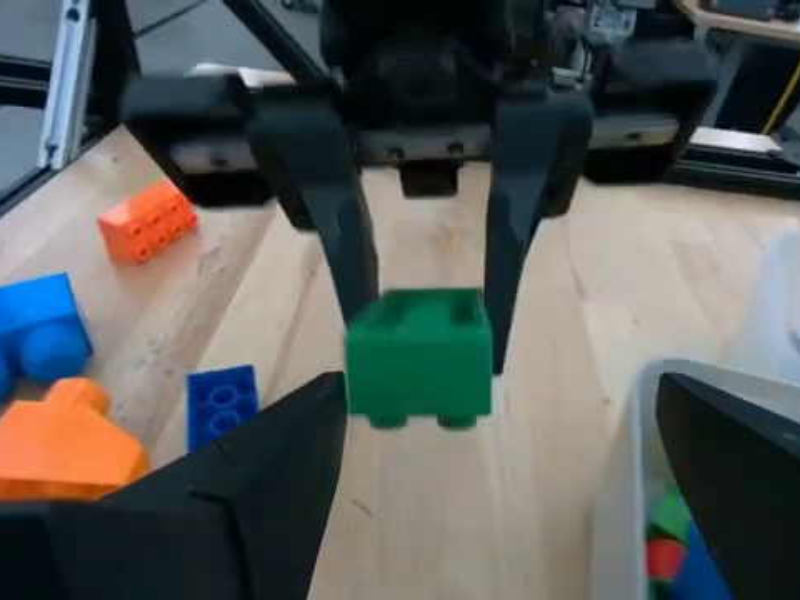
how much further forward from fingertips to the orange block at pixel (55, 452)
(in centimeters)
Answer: about 8 centimeters
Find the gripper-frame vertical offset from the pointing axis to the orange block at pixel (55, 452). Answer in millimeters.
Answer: down: 74 millimeters
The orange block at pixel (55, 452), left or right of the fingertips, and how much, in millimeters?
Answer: left: 169 millimeters
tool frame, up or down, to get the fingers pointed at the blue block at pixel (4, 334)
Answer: down
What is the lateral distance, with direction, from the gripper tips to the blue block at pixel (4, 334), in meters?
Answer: left: 0.23 meters
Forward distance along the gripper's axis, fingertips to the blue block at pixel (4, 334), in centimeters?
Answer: about 14 centimeters
